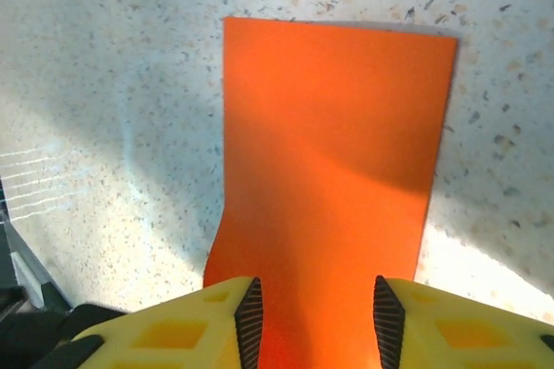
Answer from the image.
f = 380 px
Q1. Relative to my fingertips, how far to the side is the sheet at 337,139?
A1. right: 0.6 cm

Q2. Along the direction of approach, how far does the sheet at 337,139 lie ahead of the tips?
A2. 4.7 cm

Q3. In camera terms, does the TCP go up or down to point at the sheet at 337,139?
A3. up

